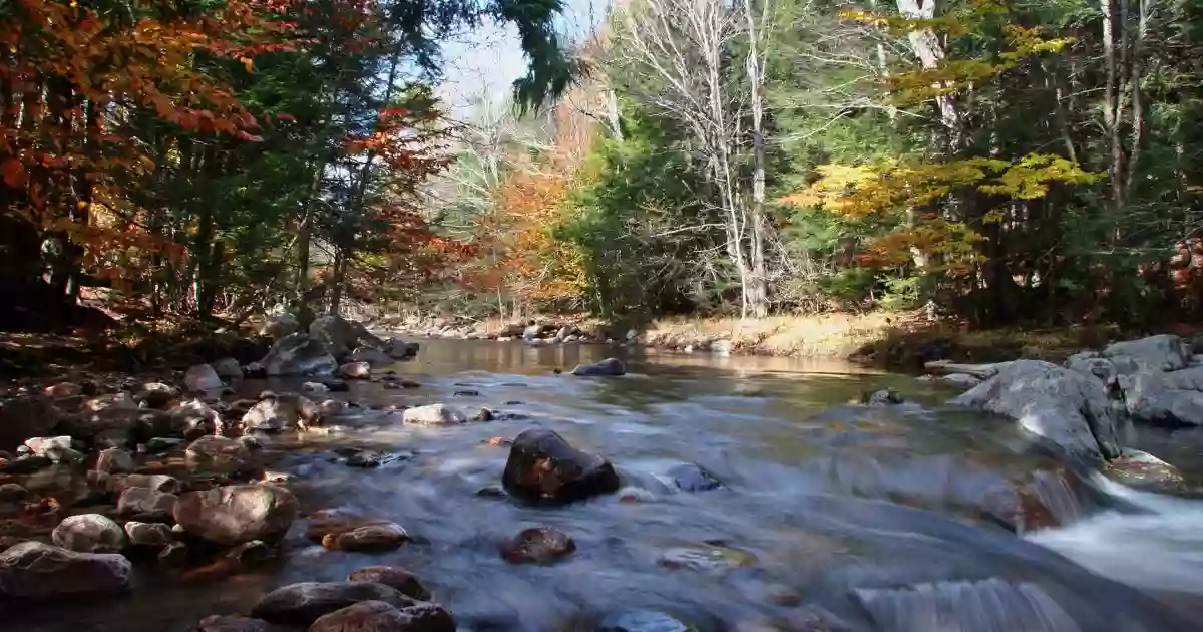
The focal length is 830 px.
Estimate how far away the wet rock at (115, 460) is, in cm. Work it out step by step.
Endpoints: (95, 464), (135, 464)
True size ≈ 22.6 cm
Size in the image = 135 − 95 = 40 px
Distance from the camera = focal length × true size / size in the image = 830 × 22.6 / 40 = 468.9 cm
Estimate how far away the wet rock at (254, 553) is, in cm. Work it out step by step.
Endpoints: (225, 558), (275, 547)
True size ≈ 21.1 cm
Size in the image = √((275 − 225)² + (558 − 547)²) = 51 px
Distance from the camera = focal length × true size / size in the image = 830 × 21.1 / 51 = 343.4 cm
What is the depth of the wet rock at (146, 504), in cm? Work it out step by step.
Endpoints: (116, 500), (173, 507)
True size ≈ 26.3 cm
Size in the image = √((173 − 116)² + (507 − 500)²) = 57 px
Distance from the camera = focal length × true size / size in the image = 830 × 26.3 / 57 = 383.0 cm
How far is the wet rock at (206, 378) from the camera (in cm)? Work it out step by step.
Endpoints: (183, 381), (222, 381)
True size ≈ 39.1 cm
Size in the image = 222 − 183 = 39 px
Distance from the camera = focal length × true size / size in the image = 830 × 39.1 / 39 = 832.1 cm
